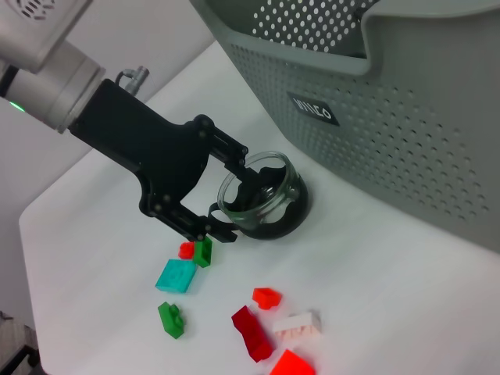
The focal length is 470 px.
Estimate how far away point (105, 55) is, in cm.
76.1
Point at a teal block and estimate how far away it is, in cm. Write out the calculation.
Position in the image: (176, 277)
Opposite edges: (169, 291), (184, 260)
Size in the image = √((184 − 169)² + (291 − 260)²) = 34 px
Actual size ≈ 3.2 cm
Distance = focal length × actual size / size in the image = 470 × 3.2 / 34 = 44.2 cm
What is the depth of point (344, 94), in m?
0.278
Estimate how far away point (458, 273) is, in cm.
30.6
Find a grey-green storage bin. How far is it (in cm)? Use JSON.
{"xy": [387, 97], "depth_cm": 24.6}
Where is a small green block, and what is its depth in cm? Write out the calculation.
Position in the image: (173, 322)
Opposite edges: (165, 302), (178, 337)
Size in the image = √((178 − 165)² + (337 − 302)²) = 37 px
Actual size ≈ 3.4 cm
Distance = focal length × actual size / size in the image = 470 × 3.4 / 37 = 43.2 cm
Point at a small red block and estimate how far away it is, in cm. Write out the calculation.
Position in the image: (266, 297)
Opposite edges: (252, 298), (280, 298)
Size in the image = 280 − 252 = 28 px
Actual size ≈ 2.2 cm
Distance = focal length × actual size / size in the image = 470 × 2.2 / 28 = 36.9 cm
